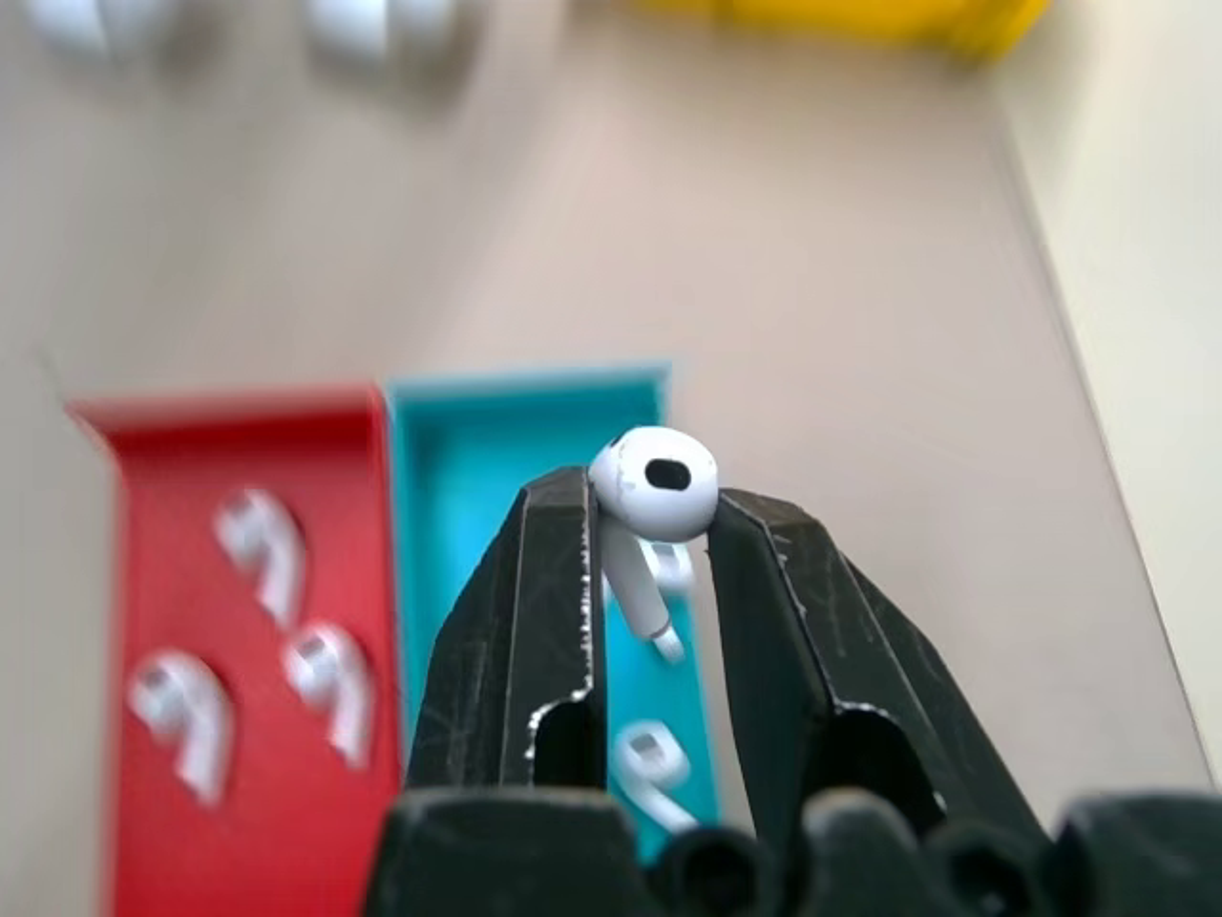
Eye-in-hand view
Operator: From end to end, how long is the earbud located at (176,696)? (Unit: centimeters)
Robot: close to 3.1 cm
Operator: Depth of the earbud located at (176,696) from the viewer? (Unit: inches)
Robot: Roughly 6.8 in from the viewpoint.
